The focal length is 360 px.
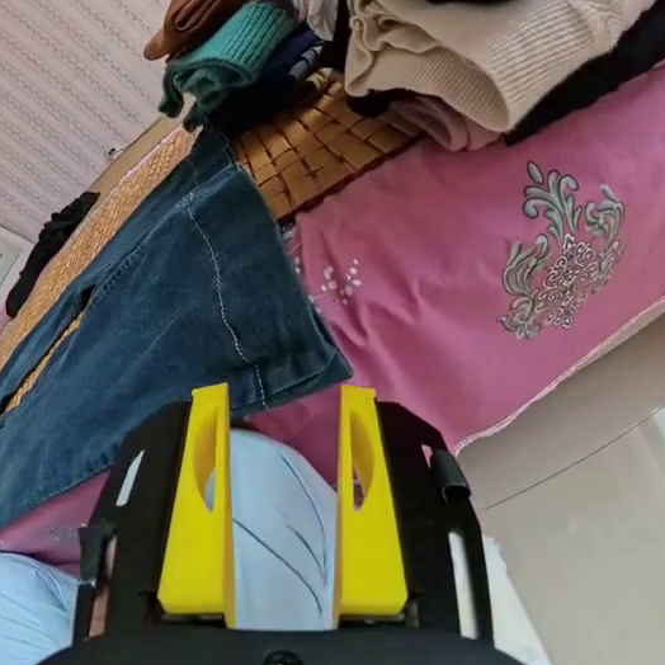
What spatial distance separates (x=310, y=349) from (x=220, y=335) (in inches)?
2.75

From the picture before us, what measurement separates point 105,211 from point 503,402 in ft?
3.242

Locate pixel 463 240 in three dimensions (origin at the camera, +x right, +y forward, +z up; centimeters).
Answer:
(8.2, 21.7, 5.9)

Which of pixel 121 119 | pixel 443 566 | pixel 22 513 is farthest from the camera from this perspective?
pixel 121 119

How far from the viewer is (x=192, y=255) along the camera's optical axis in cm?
27.2

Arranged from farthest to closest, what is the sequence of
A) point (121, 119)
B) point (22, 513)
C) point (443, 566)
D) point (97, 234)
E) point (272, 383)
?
point (121, 119) > point (97, 234) > point (22, 513) > point (272, 383) > point (443, 566)

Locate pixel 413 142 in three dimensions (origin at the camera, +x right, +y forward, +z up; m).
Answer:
(0.060, 0.243, 0.138)

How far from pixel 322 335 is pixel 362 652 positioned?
0.178 metres

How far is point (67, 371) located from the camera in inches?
13.52

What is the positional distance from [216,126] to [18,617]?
80.5 centimetres

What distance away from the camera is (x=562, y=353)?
0.986 feet

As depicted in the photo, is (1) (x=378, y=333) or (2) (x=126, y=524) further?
(1) (x=378, y=333)

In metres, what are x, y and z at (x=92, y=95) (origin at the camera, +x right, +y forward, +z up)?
(-1.191, 1.408, 1.315)

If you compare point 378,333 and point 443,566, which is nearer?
point 443,566

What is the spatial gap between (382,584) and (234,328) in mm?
201

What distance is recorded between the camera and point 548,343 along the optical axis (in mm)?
282

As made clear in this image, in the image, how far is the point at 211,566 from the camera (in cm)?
5.6

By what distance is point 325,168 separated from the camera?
27.6 cm

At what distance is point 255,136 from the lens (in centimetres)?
41.8

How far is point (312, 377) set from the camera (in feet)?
0.686

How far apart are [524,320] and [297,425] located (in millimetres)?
192

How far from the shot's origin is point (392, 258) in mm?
223

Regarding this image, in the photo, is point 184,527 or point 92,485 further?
point 92,485
